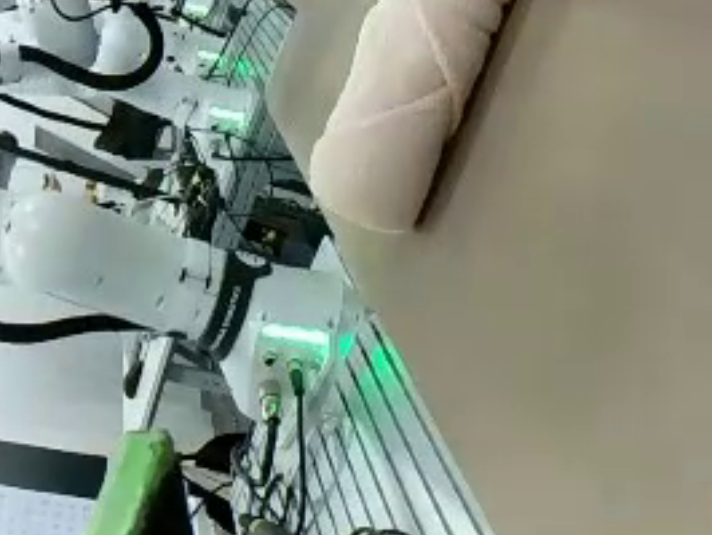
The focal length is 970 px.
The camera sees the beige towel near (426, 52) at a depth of 54.7 cm.
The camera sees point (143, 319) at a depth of 105.6 cm.
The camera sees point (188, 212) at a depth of 242.5 cm.
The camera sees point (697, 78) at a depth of 37.4 cm.
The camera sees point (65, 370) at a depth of 479.0 cm.
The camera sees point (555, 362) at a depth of 41.7 cm.
